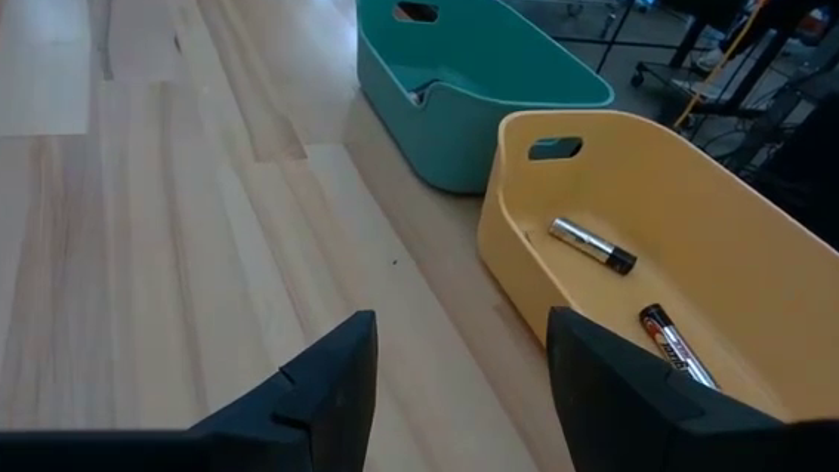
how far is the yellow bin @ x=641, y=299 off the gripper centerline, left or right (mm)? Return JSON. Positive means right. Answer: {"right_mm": 96}
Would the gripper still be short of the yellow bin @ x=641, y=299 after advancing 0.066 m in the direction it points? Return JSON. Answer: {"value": true}
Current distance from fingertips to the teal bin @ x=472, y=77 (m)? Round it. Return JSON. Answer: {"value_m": 0.27}
